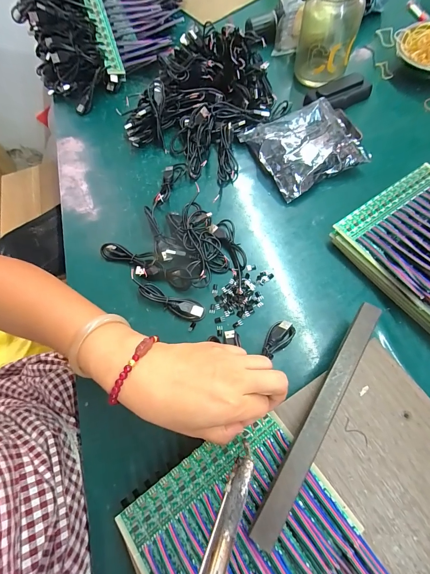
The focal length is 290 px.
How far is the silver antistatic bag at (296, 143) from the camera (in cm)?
43.2
